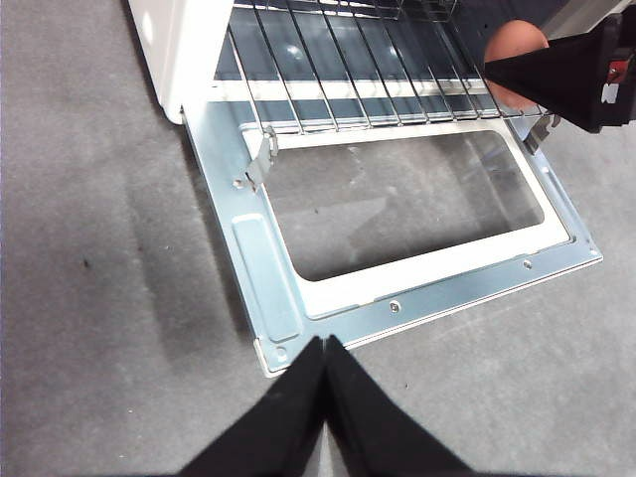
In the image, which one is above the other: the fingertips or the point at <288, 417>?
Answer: the fingertips
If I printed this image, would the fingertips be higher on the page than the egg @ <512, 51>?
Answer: no
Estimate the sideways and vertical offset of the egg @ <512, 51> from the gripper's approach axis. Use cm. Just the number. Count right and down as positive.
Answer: [12.7, -8.3]
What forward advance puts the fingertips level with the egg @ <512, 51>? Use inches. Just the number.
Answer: 9.2
